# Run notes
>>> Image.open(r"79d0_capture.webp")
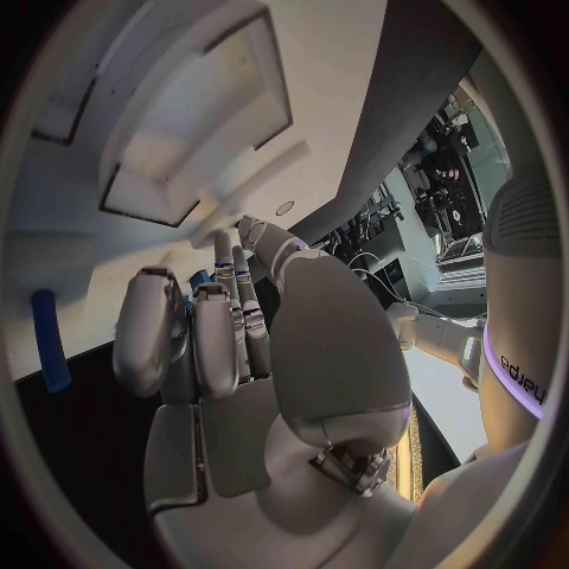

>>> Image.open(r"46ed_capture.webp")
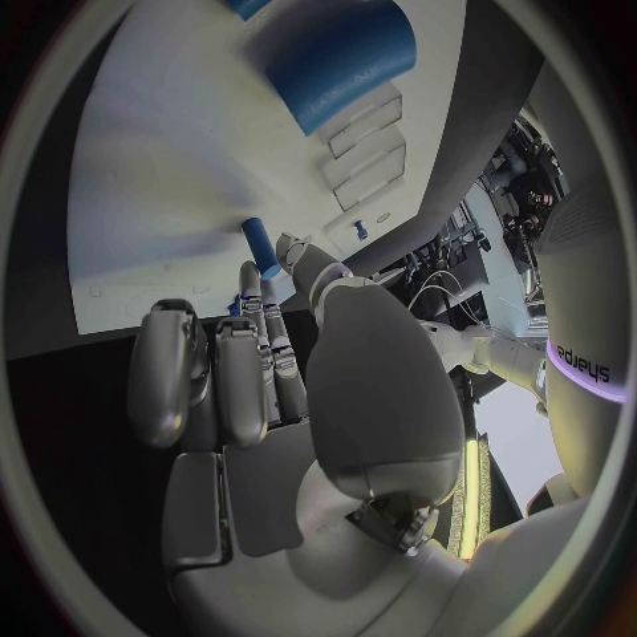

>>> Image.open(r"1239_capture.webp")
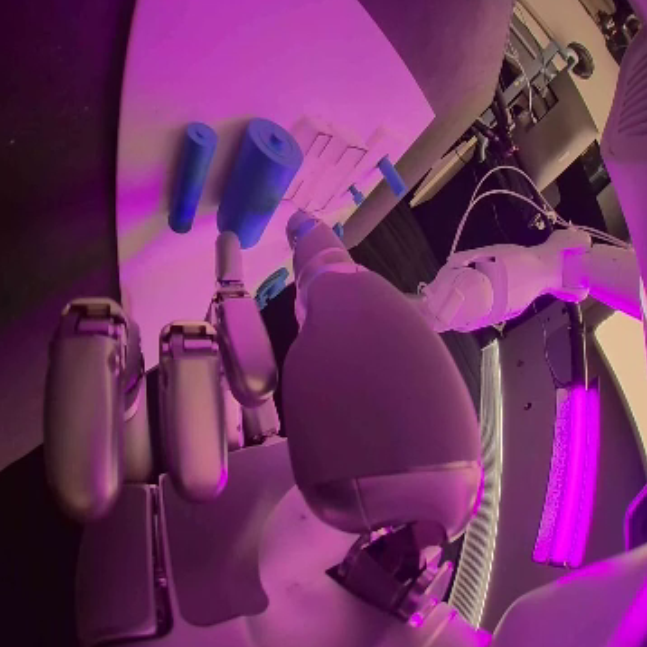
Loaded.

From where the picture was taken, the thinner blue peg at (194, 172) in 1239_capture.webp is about 9 cm away.
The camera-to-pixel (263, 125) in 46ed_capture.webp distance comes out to 8 cm.
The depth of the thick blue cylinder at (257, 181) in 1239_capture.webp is 11 cm.
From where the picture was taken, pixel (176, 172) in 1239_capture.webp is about 9 cm away.
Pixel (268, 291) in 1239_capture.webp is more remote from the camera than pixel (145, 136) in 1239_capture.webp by 31 cm.
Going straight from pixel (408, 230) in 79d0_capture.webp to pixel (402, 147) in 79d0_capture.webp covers 289 cm.
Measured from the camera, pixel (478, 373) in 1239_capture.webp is 270 cm away.
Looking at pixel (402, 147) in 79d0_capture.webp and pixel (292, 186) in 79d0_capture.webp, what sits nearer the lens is pixel (292, 186) in 79d0_capture.webp.
